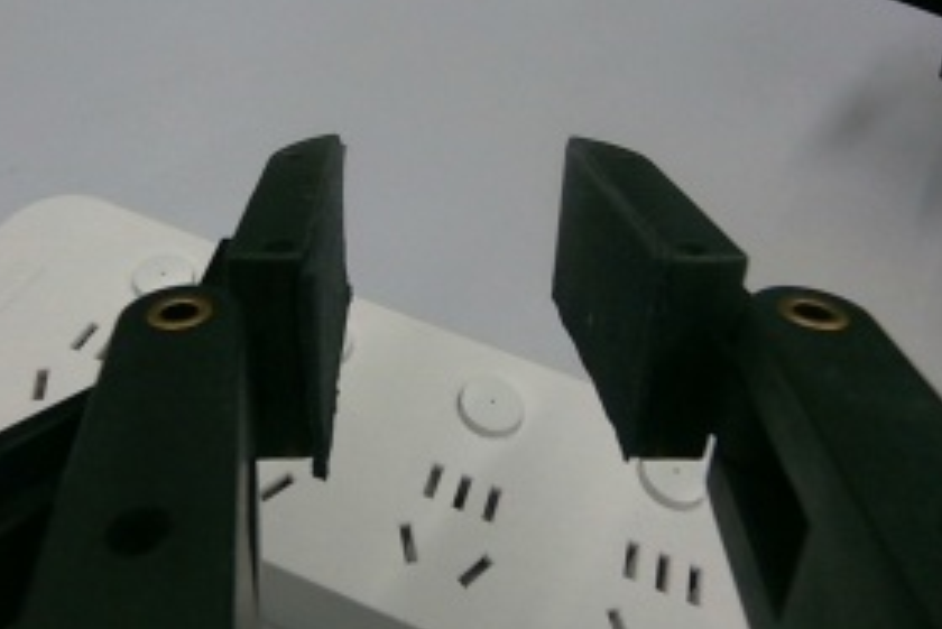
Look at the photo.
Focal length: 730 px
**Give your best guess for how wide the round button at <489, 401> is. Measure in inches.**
0.6

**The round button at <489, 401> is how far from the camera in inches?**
6.6

